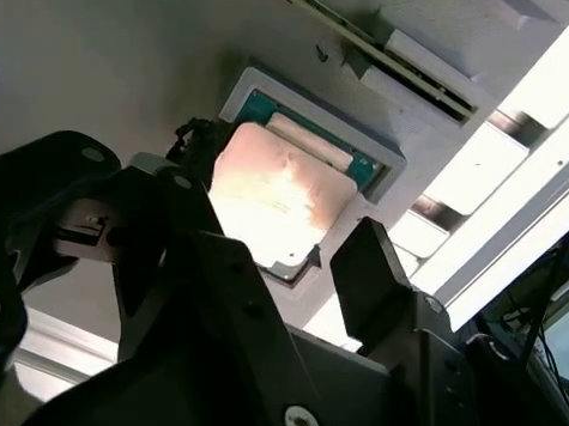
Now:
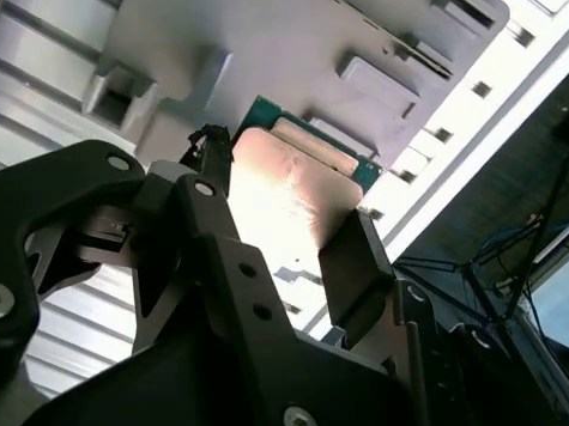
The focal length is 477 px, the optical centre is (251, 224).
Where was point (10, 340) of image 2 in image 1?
on the gripper
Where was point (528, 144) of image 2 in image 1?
hidden
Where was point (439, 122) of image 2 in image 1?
[439, 196]
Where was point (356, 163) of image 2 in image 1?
moved
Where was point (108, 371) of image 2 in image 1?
on the gripper
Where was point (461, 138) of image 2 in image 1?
[483, 224]
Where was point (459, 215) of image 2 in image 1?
hidden
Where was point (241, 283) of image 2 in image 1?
on the gripper
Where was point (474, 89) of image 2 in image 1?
[513, 132]
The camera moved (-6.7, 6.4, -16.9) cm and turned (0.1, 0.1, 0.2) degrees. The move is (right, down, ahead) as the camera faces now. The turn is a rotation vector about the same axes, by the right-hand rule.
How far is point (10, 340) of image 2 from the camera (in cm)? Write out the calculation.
Match in image 1: it moves with the camera, so can't triangulate
Depth ≈ 6.2 cm
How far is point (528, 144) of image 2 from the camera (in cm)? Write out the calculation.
Match in image 1: hidden, so can't triangulate
Depth ≈ 122.0 cm
